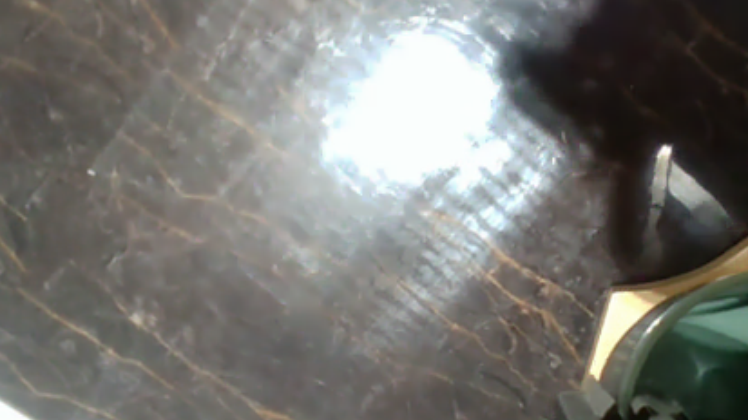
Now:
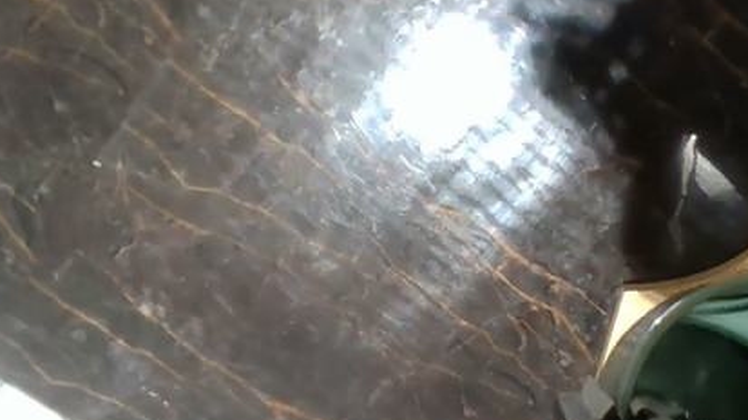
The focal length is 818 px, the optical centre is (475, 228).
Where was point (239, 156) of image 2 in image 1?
[236, 164]
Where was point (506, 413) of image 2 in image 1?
[496, 416]
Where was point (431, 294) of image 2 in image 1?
[424, 298]
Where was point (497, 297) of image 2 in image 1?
[488, 301]
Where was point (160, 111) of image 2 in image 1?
[156, 119]
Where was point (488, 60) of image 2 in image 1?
[480, 68]
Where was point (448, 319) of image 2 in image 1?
[440, 323]
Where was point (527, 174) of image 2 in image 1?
[519, 179]
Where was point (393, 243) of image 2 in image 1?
[387, 249]
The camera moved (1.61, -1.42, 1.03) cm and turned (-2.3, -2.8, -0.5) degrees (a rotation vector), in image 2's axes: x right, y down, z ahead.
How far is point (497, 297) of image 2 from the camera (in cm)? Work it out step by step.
Match in image 1: (488, 301)
Lens distortion: small
Corrected for the turn = (488, 301) rotated by (2.3, 2.8, 0.5) degrees = (527, 268)
Parallax in x = 527 - 497 = 30 px
Pixels from centre = 527 - 475 = 52 px
Depth = (focal length * move right - pixels from centre * move ahead) / parallax = (818 * 1.61 - 52 * 1.03) / 30 = (1316.98 - 53.56) / 30 = 1263.42 / 30 = 42.1 cm
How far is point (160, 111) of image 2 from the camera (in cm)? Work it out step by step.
Match in image 1: (156, 119)
Lens distortion: small
Corrected for the turn = (156, 119) rotated by (2.3, 2.8, 0.5) degrees = (201, 85)
Parallax in x = 201 - 160 = 41 px
Pixels from centre = 201 - 475 = -274 px
Depth = (focal length * move right - pixels from centre * move ahead) / parallax = (818 * 1.61 - (-274) * 1.03) / 41 = (1316.98 - (-282.22)) / 41 = 1599.2 / 41 = 39.0 cm
